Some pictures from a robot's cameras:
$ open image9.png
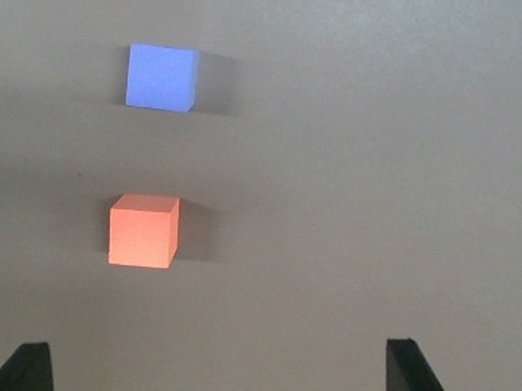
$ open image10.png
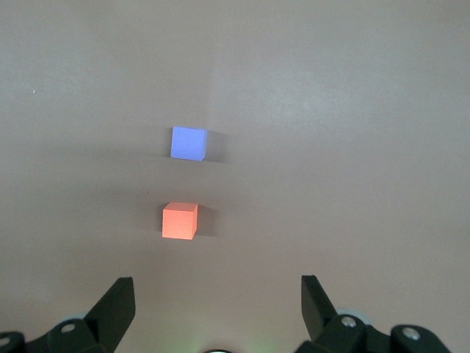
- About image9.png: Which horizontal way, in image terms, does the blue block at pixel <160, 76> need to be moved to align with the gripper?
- Right.
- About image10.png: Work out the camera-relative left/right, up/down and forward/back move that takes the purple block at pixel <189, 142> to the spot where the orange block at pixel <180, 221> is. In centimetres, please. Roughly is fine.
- Left: 2 centimetres, down: 16 centimetres, forward: 4 centimetres.
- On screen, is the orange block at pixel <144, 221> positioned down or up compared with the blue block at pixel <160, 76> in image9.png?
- Down.
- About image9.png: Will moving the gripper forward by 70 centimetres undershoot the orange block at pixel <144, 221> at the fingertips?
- Nope.
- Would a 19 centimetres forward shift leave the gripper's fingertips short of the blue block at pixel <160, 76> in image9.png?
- Yep.
